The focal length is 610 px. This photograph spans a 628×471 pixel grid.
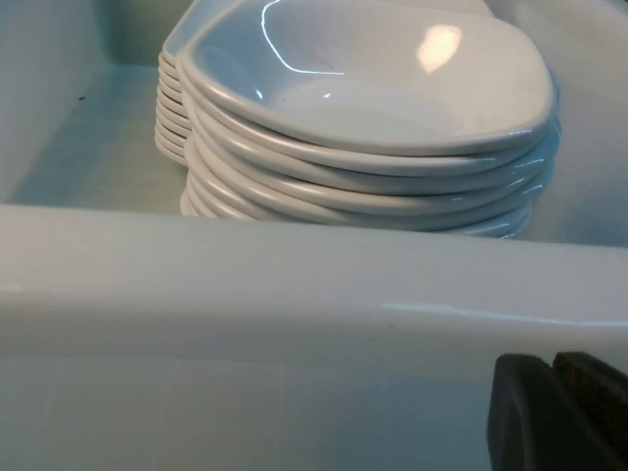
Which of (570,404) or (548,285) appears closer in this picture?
(570,404)

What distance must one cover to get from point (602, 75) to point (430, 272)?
0.825 ft

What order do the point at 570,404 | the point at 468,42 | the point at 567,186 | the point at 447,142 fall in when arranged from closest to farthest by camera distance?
the point at 570,404 < the point at 447,142 < the point at 468,42 < the point at 567,186

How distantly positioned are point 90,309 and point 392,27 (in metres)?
0.184

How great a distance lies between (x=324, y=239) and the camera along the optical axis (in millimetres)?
143

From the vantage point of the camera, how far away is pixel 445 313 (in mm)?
130

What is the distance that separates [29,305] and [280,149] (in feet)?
0.268

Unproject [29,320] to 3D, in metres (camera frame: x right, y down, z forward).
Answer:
(-0.059, 0.018, 0.125)

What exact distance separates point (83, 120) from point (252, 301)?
0.415 metres

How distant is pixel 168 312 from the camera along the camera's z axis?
126 millimetres

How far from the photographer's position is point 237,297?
128 millimetres

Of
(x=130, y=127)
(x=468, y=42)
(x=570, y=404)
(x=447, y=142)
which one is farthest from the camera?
(x=130, y=127)

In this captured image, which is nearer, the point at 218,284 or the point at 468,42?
the point at 218,284

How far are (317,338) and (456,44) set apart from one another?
0.164 m

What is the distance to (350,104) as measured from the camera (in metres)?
0.249

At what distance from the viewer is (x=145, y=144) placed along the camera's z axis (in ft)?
1.539

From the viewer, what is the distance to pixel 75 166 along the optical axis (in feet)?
1.423

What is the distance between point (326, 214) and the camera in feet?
0.586

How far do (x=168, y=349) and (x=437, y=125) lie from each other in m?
0.147

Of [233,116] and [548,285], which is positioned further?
[233,116]

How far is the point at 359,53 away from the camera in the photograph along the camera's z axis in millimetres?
260

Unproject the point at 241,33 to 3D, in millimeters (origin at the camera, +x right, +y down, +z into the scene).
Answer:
(-28, -78, 237)

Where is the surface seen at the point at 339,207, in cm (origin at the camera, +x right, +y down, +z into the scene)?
(0.7, -0.8, 17.6)
